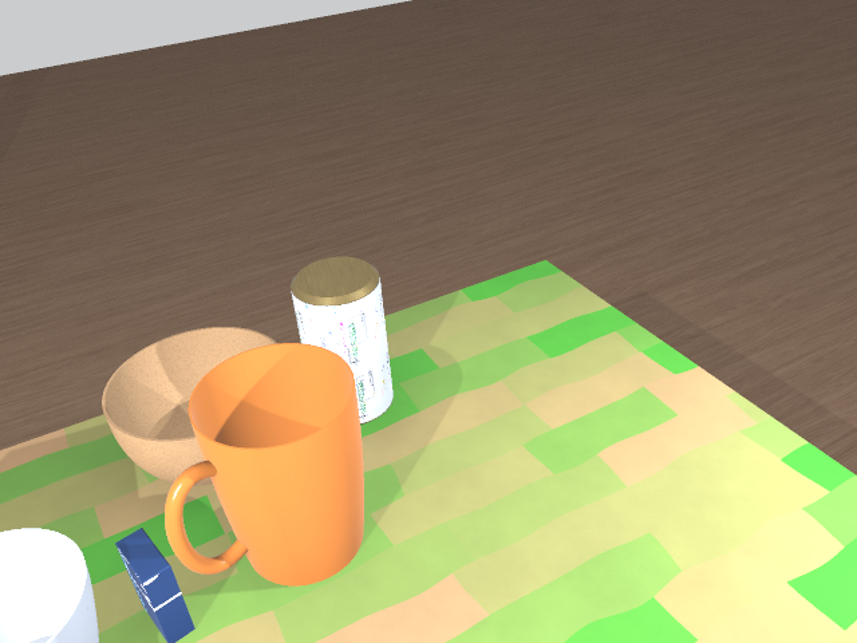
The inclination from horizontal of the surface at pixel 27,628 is 75 degrees.
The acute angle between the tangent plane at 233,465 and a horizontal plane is 89 degrees.
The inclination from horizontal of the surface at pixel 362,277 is 1 degree.
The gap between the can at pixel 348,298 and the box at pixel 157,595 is 17.3 cm.
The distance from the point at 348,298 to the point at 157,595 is 22.5 cm.
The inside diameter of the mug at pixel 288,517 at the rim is 9.4 cm.
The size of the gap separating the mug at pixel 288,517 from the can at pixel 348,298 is 5.9 cm.
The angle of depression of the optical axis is 34 degrees.
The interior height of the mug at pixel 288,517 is 12.4 cm.
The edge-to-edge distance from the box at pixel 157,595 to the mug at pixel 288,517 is 0.6 cm.
